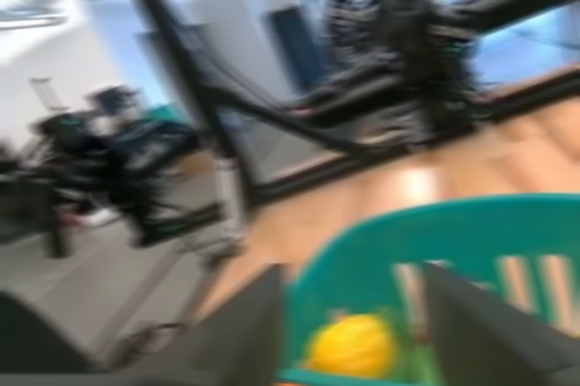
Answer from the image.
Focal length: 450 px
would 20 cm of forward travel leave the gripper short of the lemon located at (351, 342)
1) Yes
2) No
2
